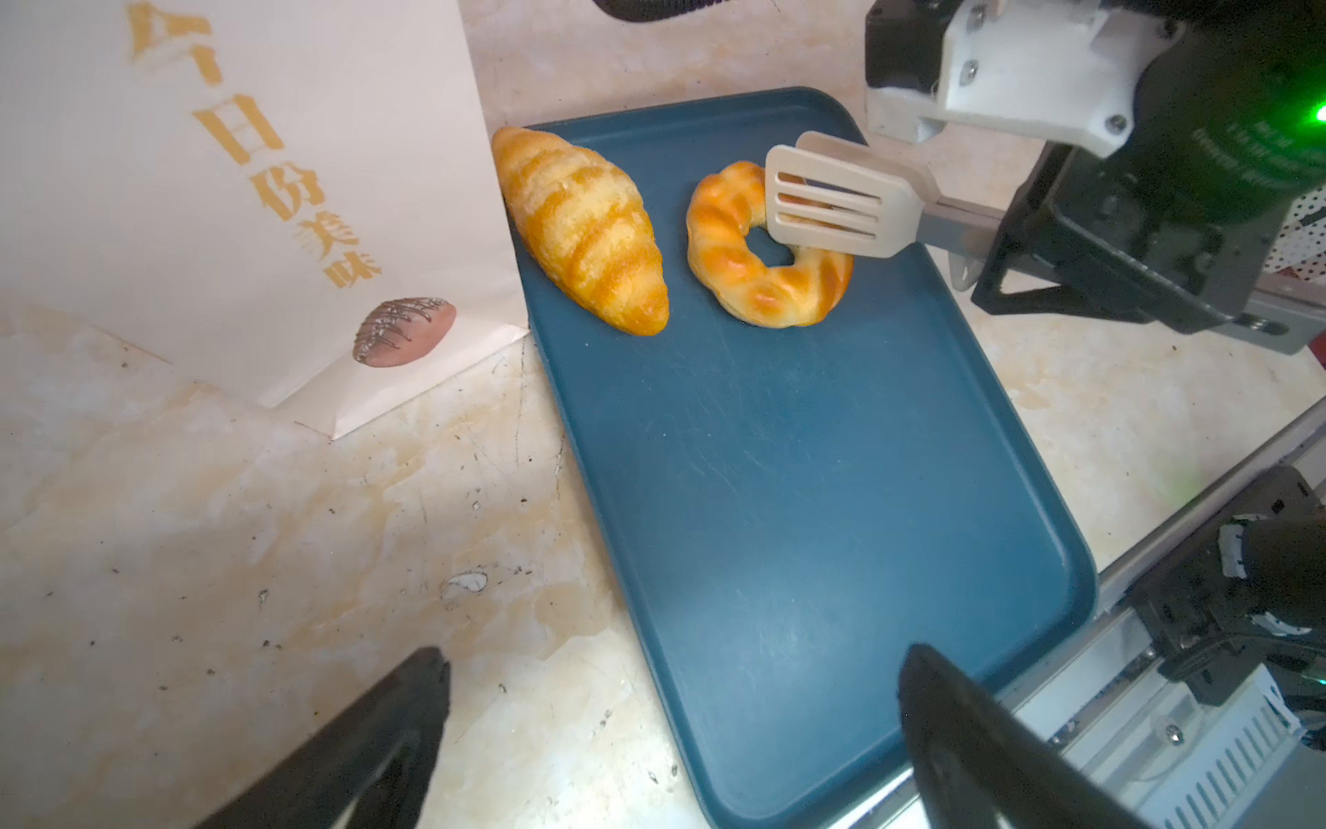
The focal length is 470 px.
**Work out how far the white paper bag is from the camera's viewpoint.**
Around 116 mm

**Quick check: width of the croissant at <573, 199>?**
Around 63 mm

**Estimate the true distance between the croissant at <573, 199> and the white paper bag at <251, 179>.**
Around 135 mm

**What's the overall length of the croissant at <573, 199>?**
Around 111 mm

